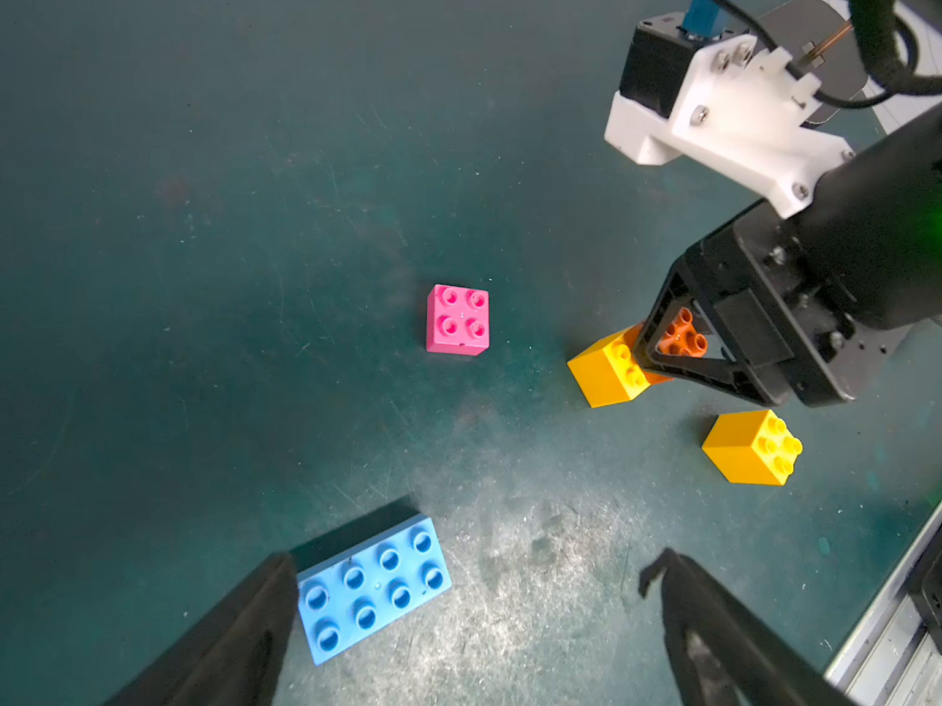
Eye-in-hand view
Not the length, the width: how wide is the pink square studded plastic brick near (x=456, y=329)?
a. 6cm
b. 2cm
c. 1cm
d. 3cm
d
the depth at the blue brick near (x=375, y=582)?
a. 36cm
b. 74cm
c. 18cm
d. 150cm
c
What is the distance between the camera and the pink square studded plastic brick near (x=456, y=329)?
a. 10cm
b. 22cm
b
